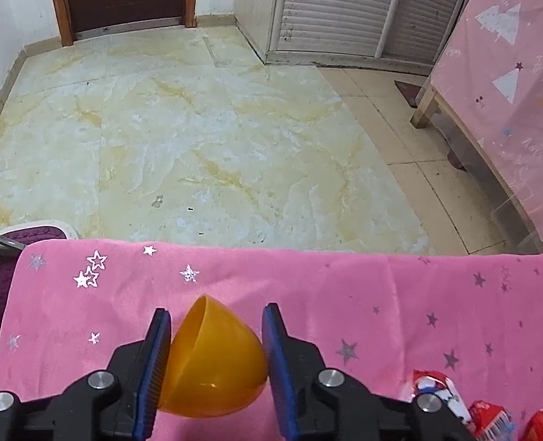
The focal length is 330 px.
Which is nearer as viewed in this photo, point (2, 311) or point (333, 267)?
point (333, 267)

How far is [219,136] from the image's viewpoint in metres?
1.33

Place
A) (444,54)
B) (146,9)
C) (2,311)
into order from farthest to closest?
(146,9) → (444,54) → (2,311)

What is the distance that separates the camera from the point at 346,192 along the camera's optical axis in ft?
4.20

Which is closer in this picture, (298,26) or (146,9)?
(298,26)

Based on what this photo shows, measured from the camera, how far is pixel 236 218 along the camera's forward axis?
112.1 centimetres

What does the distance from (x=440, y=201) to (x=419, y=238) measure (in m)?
0.27

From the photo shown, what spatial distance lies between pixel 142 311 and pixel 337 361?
0.347 feet

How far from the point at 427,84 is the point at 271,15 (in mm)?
864

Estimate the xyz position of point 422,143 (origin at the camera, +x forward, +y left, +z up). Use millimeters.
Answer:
(1581, -797, 397)

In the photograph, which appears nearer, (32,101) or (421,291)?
(421,291)

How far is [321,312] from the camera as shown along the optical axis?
177mm

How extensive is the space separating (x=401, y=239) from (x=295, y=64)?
1174mm

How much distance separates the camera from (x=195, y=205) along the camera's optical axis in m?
1.12

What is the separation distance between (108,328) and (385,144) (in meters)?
1.56

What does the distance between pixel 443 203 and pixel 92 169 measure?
1480 millimetres

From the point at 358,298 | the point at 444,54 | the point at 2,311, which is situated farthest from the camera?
the point at 444,54

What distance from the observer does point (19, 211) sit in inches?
38.23

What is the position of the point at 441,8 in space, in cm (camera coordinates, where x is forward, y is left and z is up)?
(167.4, -120.1, 139.3)

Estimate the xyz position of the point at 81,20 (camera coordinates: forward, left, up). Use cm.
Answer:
(161.8, 116.6, 133.6)

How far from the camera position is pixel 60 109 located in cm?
130.4

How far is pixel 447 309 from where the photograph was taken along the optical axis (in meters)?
0.19

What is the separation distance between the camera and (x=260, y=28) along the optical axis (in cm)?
164.5
